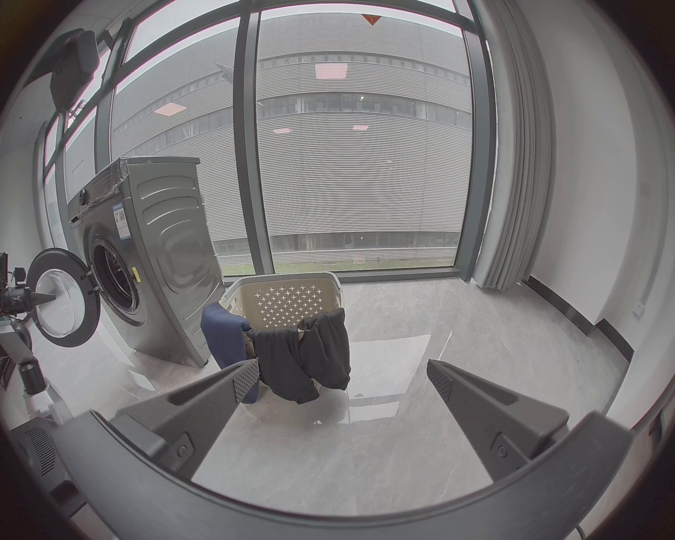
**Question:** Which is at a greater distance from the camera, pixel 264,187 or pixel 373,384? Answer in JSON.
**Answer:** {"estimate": "pixel 264,187"}

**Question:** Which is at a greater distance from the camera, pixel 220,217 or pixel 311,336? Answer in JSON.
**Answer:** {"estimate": "pixel 220,217"}

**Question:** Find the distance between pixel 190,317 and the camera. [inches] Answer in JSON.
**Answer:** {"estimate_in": 23.3}

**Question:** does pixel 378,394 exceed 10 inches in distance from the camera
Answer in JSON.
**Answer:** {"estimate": true}

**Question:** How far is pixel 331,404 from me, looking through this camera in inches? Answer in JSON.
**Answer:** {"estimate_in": 21.4}

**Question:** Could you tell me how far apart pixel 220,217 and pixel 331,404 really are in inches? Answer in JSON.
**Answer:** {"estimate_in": 48.5}

